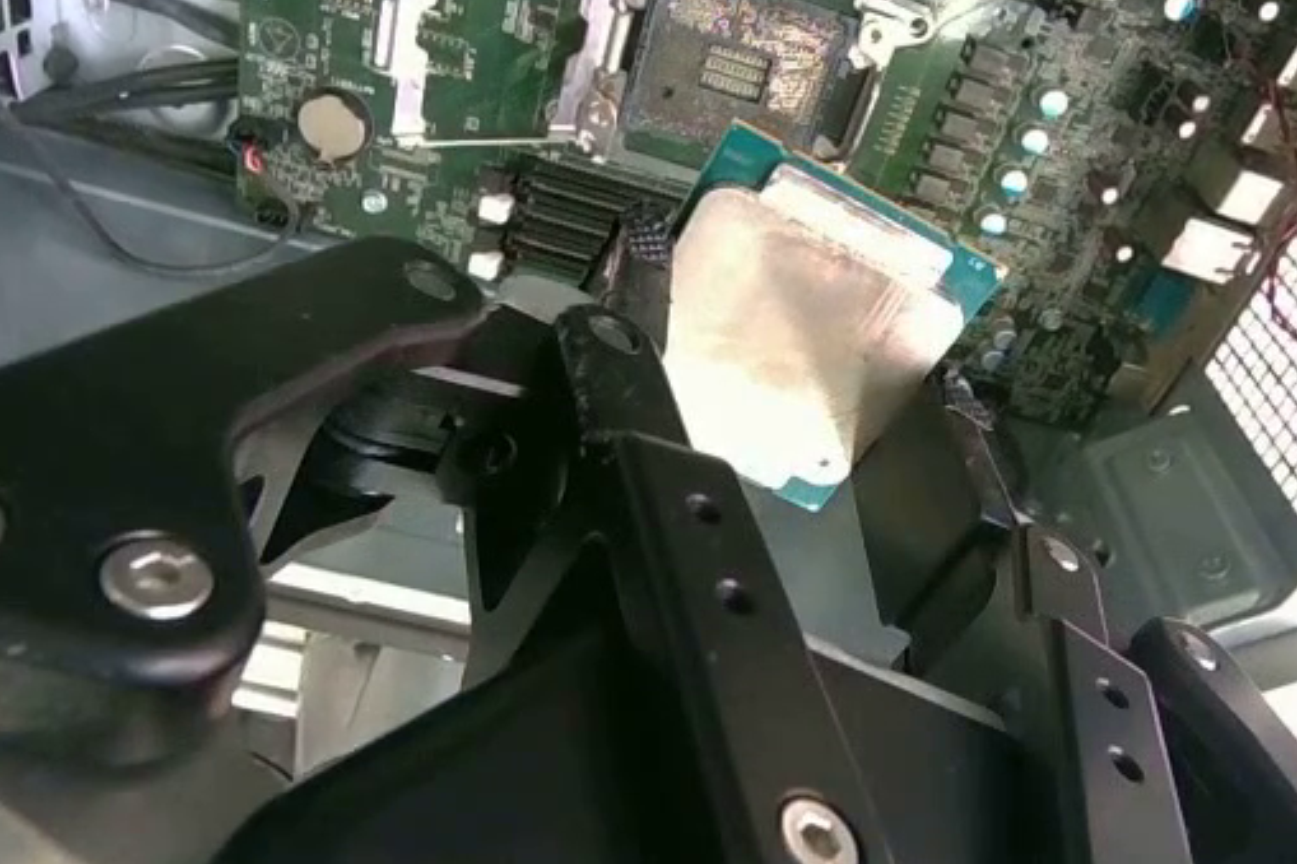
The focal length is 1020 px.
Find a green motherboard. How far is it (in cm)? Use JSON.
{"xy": [1002, 3], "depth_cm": 28.6}
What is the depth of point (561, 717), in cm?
7.1
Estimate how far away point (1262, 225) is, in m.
0.294
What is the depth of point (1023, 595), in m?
0.110
